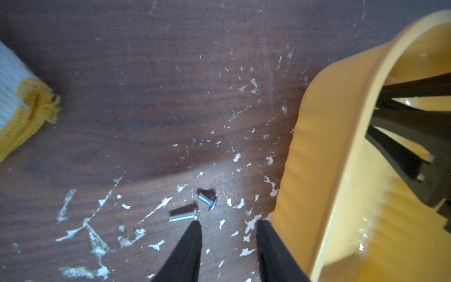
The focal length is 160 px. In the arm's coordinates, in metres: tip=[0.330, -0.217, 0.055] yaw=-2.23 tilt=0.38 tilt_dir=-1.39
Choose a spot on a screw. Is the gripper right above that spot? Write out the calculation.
Screw: pixel (193, 214)
Going straight down, the gripper lands at: (214, 193)
Error right in the image ~ -0.018 m
Error up in the image ~ -0.016 m
Image right, in the arm's axes = (cos(yaw), sin(yaw)) = (cos(-2.23), sin(-2.23)) = (-0.612, -0.790)
Image up, in the arm's axes = (-sin(yaw), cos(yaw)) = (0.790, -0.612)
Move = error right * image right + error up * image up = -0.018 * (-0.612, -0.790) + (-0.016) * (0.790, -0.612) = (-0.002, 0.024) m
Goal = tip + move = (0.330, -0.217) + (-0.002, 0.024) = (0.328, -0.193) m
Length of the move = sqrt((-0.002)**2 + 0.024**2) = 0.024 m
Lined up (within 0.02 m)? 0.024 >= 0.02, so no
